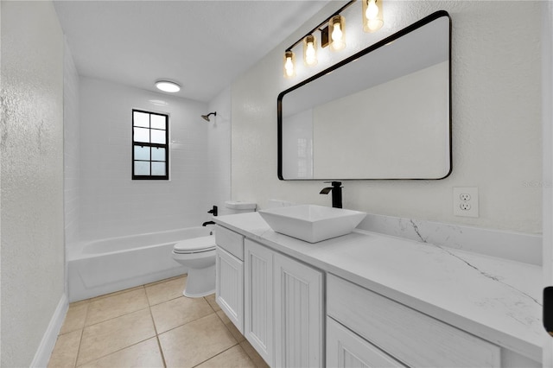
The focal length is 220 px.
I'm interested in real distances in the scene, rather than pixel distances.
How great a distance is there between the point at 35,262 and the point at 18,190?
464 mm

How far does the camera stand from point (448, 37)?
989mm

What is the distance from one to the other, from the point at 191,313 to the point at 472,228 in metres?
1.99

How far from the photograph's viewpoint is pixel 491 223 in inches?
35.0

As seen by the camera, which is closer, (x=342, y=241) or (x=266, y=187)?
(x=342, y=241)

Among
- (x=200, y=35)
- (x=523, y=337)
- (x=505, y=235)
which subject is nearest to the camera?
(x=523, y=337)

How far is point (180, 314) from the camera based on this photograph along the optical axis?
1839 mm

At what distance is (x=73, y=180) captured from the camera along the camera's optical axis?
92.5 inches

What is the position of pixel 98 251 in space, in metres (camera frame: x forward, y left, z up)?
(2.61, 2.08, -0.79)

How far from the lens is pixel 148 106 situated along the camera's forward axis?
3072 millimetres

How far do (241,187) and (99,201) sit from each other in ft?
5.91

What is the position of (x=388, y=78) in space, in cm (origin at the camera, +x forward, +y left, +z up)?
(121, -61, 57)

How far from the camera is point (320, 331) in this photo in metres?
0.85

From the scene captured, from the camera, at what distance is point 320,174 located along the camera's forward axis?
1610mm

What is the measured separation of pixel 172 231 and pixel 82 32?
236cm

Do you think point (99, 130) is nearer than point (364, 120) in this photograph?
No

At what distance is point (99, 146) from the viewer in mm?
2764

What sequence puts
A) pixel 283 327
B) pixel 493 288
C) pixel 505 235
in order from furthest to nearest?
pixel 283 327 → pixel 505 235 → pixel 493 288

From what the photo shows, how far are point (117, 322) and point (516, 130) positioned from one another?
2654 mm

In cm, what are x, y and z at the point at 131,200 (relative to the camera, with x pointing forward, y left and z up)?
(299, 193, -22)

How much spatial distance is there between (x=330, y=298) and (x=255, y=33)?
2.01 m

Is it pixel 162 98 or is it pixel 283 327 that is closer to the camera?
pixel 283 327

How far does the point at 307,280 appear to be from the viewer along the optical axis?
2.95 ft
